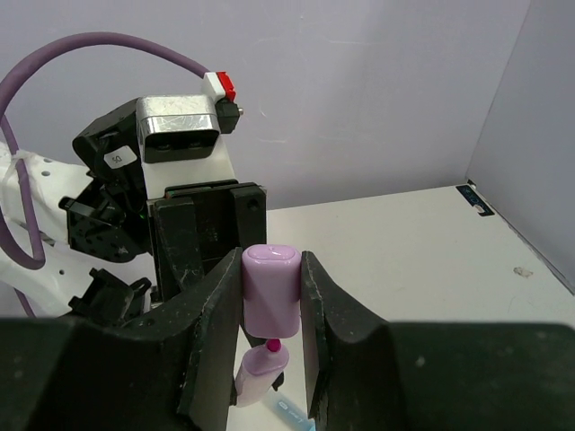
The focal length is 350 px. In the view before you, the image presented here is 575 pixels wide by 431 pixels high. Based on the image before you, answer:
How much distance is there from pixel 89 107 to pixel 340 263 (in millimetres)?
532

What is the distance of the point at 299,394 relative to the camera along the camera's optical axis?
1.611 feet

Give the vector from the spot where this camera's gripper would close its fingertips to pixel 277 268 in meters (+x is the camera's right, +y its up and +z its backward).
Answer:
(0.002, -0.001, 0.020)

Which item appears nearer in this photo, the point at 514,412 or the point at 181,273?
the point at 514,412

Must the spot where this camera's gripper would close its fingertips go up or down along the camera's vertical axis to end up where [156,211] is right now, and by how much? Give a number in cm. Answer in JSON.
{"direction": "up", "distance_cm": 2.2}

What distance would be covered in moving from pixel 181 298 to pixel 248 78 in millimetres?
606

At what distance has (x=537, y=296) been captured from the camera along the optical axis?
60.1 cm

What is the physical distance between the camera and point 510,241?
0.70 meters

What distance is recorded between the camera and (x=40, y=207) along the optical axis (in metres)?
0.32

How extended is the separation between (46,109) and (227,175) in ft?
1.79

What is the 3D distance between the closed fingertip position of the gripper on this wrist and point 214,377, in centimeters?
7.1

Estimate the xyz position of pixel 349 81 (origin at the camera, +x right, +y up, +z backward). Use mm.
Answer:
(118, 266, -669)

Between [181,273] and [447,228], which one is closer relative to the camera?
[181,273]

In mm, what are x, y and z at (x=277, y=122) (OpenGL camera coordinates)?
(-21, 195, -698)

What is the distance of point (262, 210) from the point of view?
0.23 meters

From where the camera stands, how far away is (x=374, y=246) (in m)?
0.70

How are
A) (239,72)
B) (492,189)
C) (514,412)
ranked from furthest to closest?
(492,189), (239,72), (514,412)

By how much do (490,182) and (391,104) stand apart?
0.998ft

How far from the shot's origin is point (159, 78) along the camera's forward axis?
1.975 feet

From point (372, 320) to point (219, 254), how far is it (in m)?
0.18

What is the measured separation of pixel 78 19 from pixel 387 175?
0.67 metres

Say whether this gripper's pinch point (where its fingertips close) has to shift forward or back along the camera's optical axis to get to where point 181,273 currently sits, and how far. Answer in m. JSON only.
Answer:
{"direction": "forward", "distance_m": 0.062}

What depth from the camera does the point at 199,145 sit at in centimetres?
21.3

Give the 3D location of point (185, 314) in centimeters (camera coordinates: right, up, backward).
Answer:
(-2.4, -2.2, -8.2)

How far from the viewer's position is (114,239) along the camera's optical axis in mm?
319

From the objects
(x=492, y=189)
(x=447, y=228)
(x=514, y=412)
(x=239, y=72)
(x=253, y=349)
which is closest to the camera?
(x=514, y=412)

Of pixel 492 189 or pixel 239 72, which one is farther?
pixel 492 189
